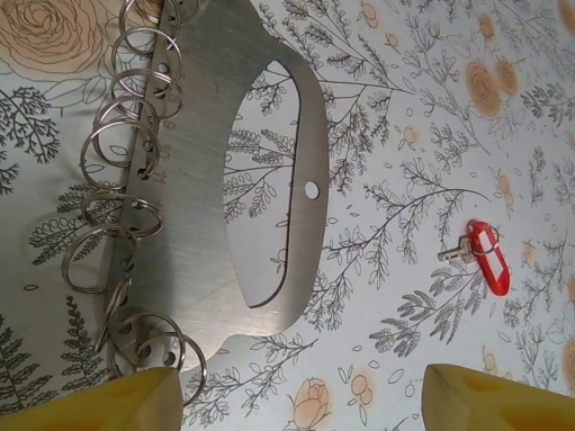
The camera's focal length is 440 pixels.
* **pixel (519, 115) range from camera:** 12 in
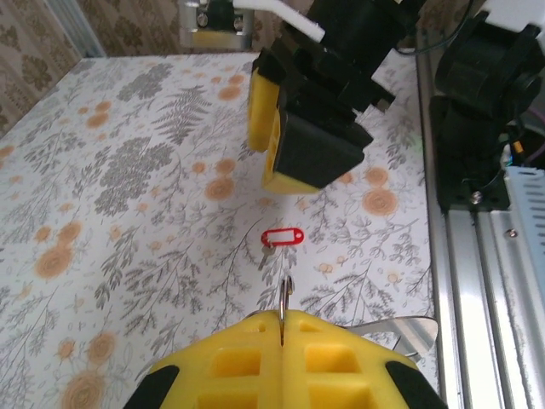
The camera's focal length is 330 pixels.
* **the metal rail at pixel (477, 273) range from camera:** 13 in
